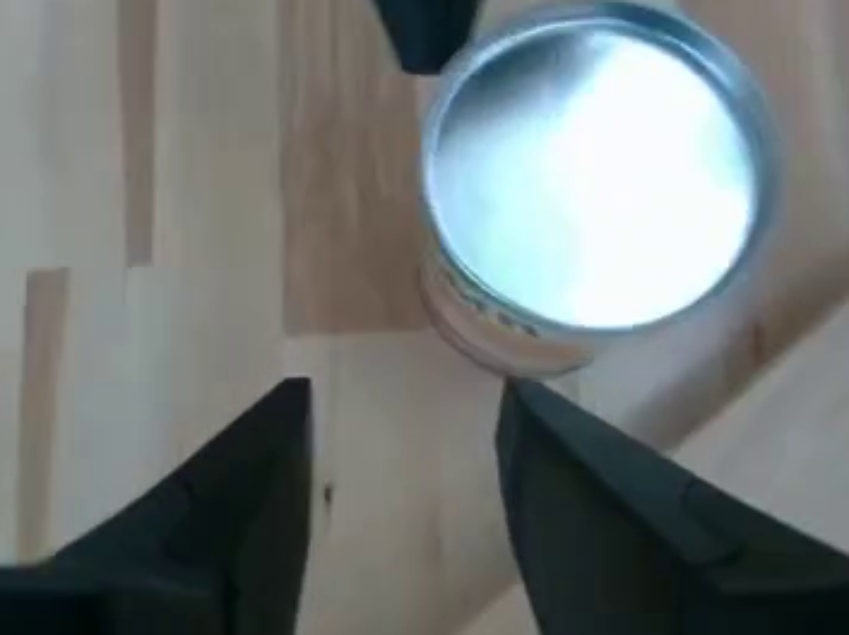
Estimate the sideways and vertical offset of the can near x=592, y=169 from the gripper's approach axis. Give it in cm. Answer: To center the can near x=592, y=169 on the tool axis, the gripper moves 3.8 centimeters right and 2.4 centimeters up.
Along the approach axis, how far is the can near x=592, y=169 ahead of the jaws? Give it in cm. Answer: 4.9 centimeters from the fingertips.
